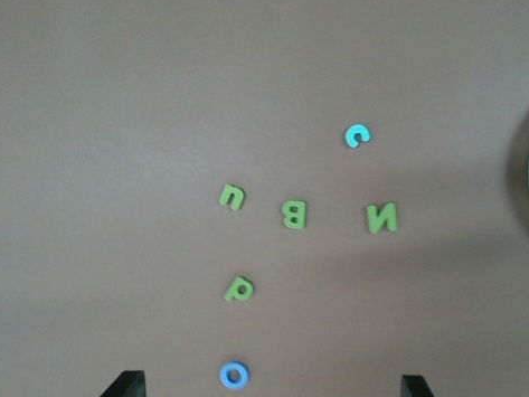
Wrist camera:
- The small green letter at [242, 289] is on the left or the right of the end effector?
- For the small green letter at [242, 289], it's left.
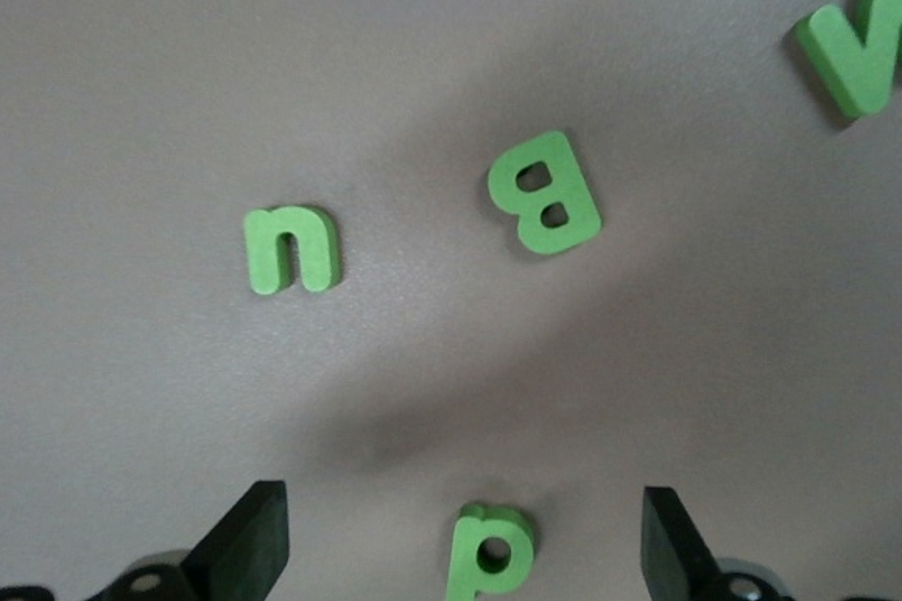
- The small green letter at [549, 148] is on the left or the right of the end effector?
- For the small green letter at [549, 148], it's right.
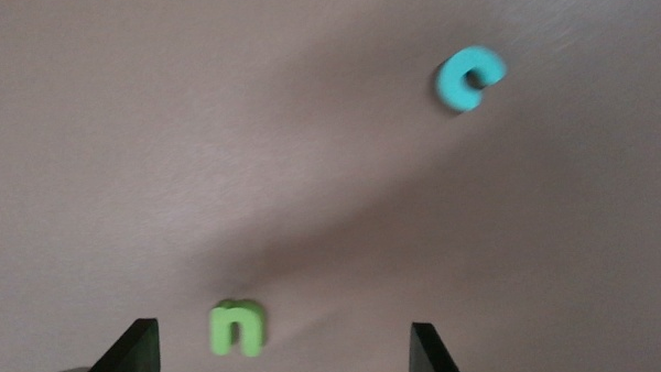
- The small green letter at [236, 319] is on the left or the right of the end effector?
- For the small green letter at [236, 319], it's left.
